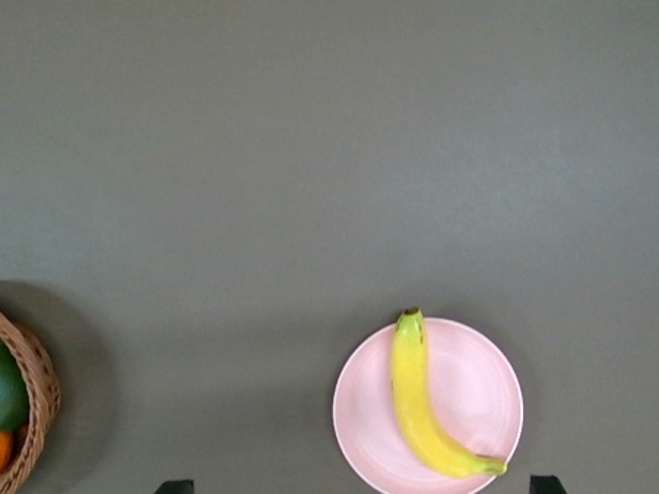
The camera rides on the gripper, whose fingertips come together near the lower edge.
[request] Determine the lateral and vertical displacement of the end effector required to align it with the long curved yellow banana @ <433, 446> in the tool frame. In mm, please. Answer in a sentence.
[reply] The alignment correction needed for the long curved yellow banana @ <433, 446> in gripper coordinates is 49 millimetres to the right and 155 millimetres down.
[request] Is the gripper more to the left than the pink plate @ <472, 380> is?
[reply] yes
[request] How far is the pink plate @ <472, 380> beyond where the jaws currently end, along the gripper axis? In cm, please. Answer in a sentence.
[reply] In the pointing direction, the distance still to close between the jaws and the pink plate @ <472, 380> is 42.7 centimetres.
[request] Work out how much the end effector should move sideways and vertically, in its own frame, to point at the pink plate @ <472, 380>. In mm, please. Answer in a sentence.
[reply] Aligning the claw with the pink plate @ <472, 380> in gripper coordinates takes 92 millimetres to the right and 96 millimetres down.
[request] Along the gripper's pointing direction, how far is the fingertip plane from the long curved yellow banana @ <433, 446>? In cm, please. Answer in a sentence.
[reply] Only counting the approach direction, the long curved yellow banana @ <433, 446> is forward of the fingertip plane by 39.7 centimetres.
